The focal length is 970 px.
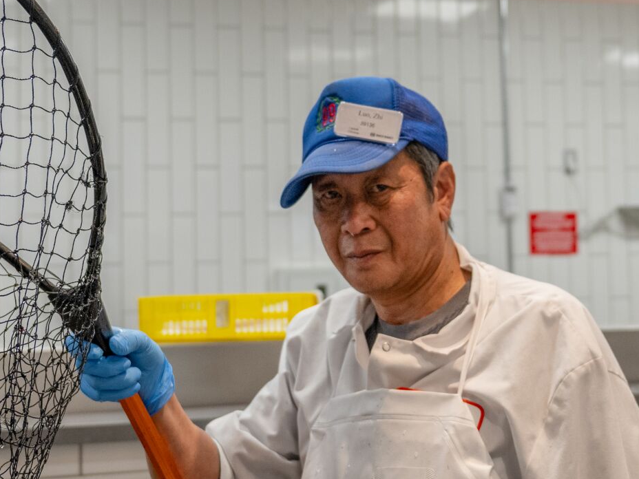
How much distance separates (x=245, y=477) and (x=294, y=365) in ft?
0.67

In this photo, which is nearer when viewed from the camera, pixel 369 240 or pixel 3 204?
pixel 369 240

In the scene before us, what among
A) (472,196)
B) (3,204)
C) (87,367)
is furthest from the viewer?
(472,196)

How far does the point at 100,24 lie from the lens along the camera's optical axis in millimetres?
4462

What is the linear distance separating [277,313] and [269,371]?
151 millimetres

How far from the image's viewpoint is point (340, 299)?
1.64 meters

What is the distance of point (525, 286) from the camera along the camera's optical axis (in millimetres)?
1469

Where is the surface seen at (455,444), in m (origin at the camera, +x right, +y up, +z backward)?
(0.19, -0.28, -1.36)

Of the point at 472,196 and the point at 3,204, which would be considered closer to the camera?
the point at 3,204

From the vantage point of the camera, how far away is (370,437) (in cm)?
142

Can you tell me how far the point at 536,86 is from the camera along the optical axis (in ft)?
17.1

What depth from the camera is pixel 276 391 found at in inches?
64.3

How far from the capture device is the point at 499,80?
16.8ft

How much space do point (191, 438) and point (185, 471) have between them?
2.1 inches

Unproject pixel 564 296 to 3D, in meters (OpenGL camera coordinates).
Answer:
(0.35, -0.08, -1.45)

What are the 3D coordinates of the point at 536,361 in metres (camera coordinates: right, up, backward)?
(0.30, -0.17, -1.38)

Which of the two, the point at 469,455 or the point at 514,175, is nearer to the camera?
the point at 469,455

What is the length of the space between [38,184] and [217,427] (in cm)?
298

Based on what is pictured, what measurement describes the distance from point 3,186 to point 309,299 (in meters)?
2.28

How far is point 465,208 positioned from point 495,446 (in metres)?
3.65

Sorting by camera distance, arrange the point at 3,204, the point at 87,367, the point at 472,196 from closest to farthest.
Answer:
the point at 87,367 → the point at 3,204 → the point at 472,196

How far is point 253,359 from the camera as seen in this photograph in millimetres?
2341

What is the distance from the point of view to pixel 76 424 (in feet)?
6.56
